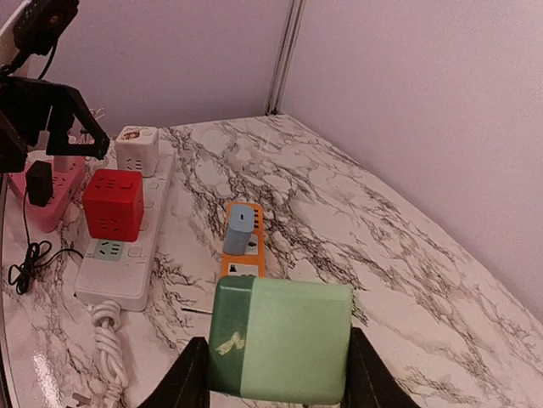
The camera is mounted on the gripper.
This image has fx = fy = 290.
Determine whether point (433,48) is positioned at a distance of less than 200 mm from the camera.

Nope

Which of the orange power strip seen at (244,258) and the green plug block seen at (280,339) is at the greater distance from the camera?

orange power strip

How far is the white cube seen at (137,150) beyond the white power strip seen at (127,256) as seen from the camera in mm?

82

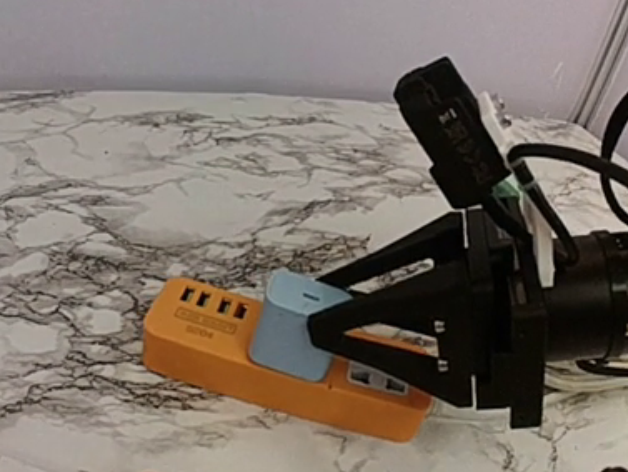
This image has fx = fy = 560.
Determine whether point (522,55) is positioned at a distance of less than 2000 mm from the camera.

Yep

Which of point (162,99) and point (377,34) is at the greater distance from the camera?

point (377,34)

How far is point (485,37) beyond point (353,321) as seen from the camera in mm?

509

